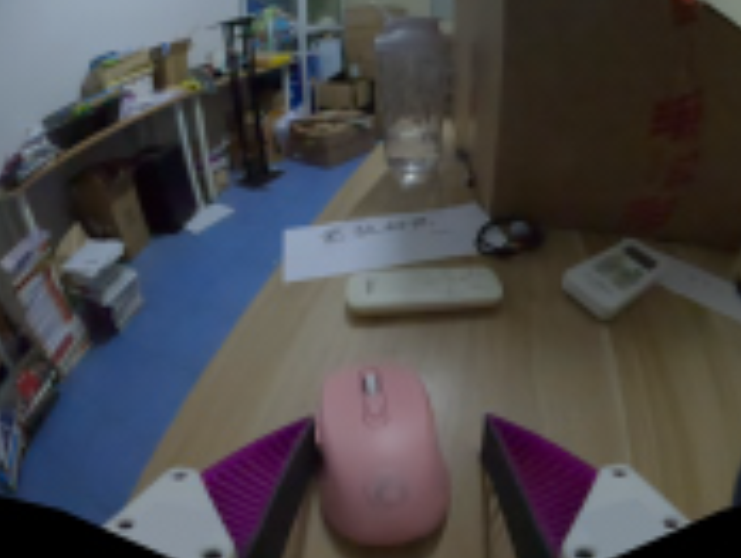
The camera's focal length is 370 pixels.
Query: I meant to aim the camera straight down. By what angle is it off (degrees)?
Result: approx. 52 deg
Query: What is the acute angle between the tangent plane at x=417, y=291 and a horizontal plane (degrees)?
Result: approx. 2 deg
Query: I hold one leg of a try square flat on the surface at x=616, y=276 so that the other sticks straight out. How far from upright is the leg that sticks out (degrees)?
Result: approx. 1 deg
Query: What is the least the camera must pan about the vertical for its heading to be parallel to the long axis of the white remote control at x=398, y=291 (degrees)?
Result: approx. 87 deg
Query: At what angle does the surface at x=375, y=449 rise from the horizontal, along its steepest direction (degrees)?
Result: approx. 5 deg
